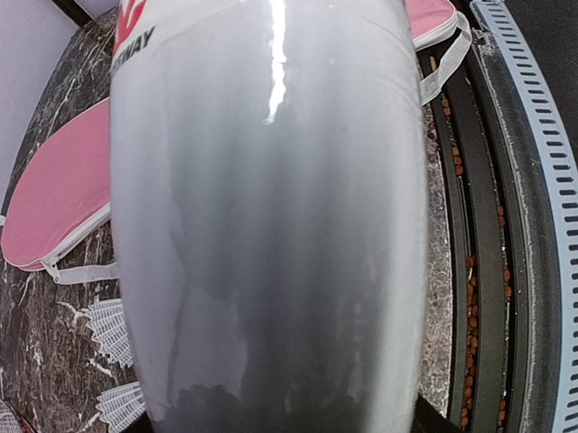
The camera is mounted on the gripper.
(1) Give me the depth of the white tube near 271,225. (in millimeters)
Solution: 50
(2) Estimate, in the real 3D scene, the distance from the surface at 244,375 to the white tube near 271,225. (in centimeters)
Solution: 2.7
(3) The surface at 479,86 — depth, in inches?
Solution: 8.6
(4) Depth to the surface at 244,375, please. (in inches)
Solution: 2.0
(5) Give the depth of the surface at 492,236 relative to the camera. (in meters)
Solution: 0.188
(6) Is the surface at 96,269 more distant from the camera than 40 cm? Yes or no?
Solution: no
